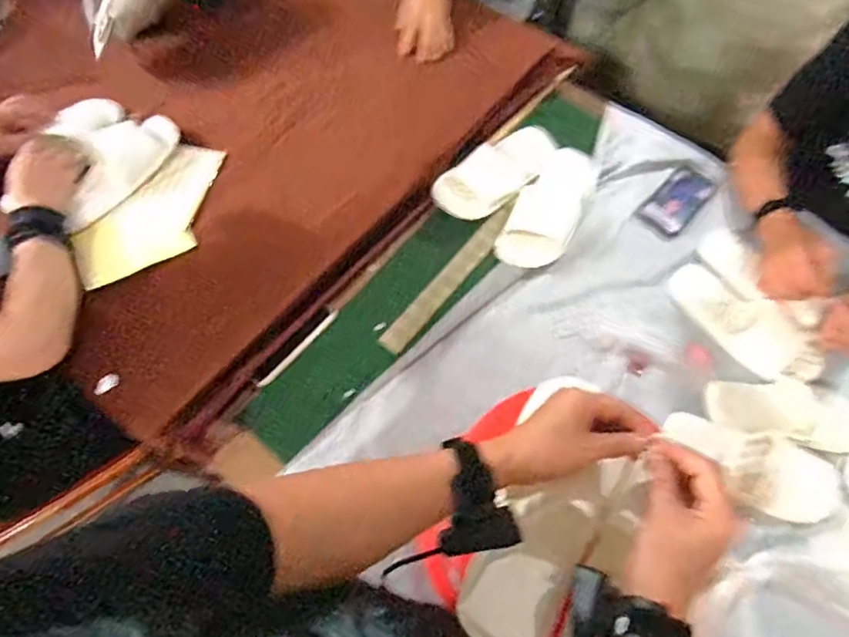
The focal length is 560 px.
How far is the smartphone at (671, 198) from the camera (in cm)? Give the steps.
Opposite edges: (700, 173), (652, 228)
Physical size parallel to the image plane ≈ 13.2 cm
Size in the image = √((700 - 652)² + (228 - 173)²) = 73 px
Distance = focal length × physical size / size in the image = 560 × 13.2 / 73 = 101.3 cm
